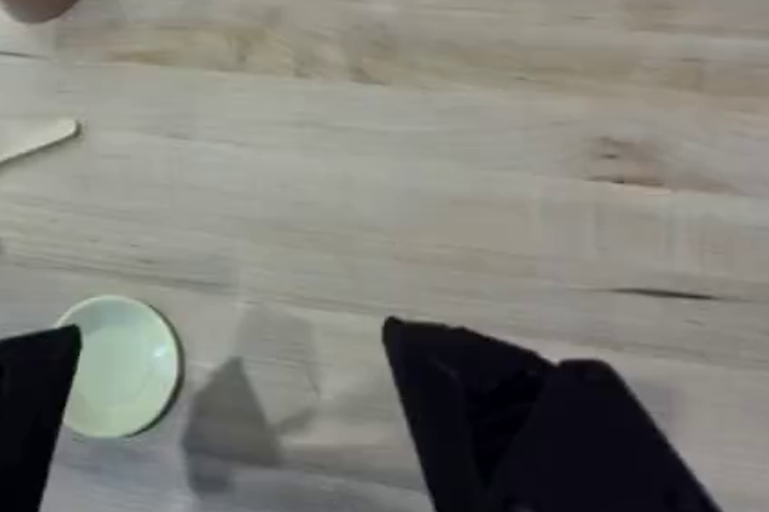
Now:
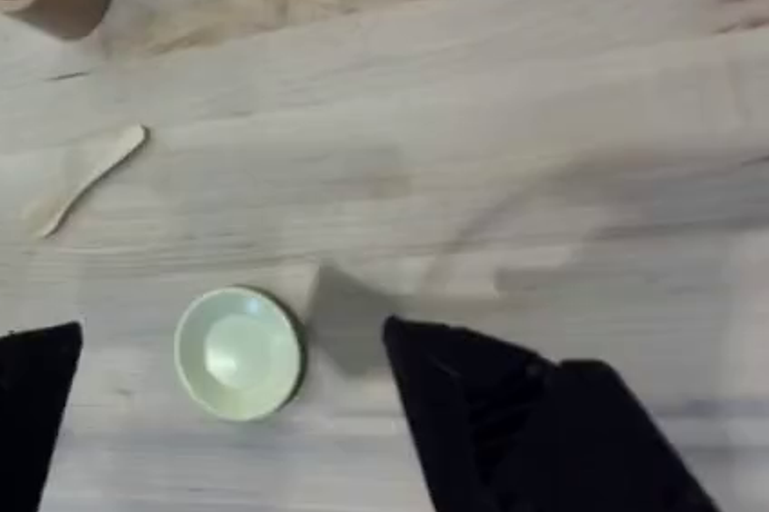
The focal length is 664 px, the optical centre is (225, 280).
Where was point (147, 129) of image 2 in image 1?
[80, 126]
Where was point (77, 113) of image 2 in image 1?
[9, 91]
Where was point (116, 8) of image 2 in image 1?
[81, 8]
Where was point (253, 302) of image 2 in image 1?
[142, 317]
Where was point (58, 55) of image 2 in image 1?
[7, 32]
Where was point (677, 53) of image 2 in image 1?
[561, 187]
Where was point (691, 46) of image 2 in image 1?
[572, 185]
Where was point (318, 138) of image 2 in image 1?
[246, 178]
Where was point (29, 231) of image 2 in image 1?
out of view
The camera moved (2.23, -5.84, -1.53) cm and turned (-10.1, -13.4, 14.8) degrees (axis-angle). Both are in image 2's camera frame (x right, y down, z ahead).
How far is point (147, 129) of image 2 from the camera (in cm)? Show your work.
Match in image 1: (80, 126)
Lens distortion: small
With the camera's turn undone = (80, 126) rotated by (10.1, 13.4, -14.8) degrees = (182, 28)
Disparity in y = 28 - 129 = -101 px
Pixels from centre = 28 - 280 = -252 px
Depth = (focal length × move down - pixels from centre × move ahead) / disparity = (664 × (-5.84) - (-252) × (-1.53)) / (-101) = (-3877.76 - 385.56) / (-101) = -4263.32 / (-101) = 42.2 cm
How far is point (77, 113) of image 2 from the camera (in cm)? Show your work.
Match in image 1: (9, 91)
Lens distortion: small
With the camera's turn undone = (9, 91) rotated by (10.1, 13.4, -14.8) degrees = (107, 16)
Disparity in y = 16 - 113 = -97 px
Pixels from centre = 16 - 280 = -264 px
Depth = (focal length × move down - pixels from centre × move ahead) / disparity = (664 × (-5.84) - (-264) × (-1.53)) / (-97) = (-3877.76 - 403.92) / (-97) = -4281.68 / (-97) = 44.1 cm
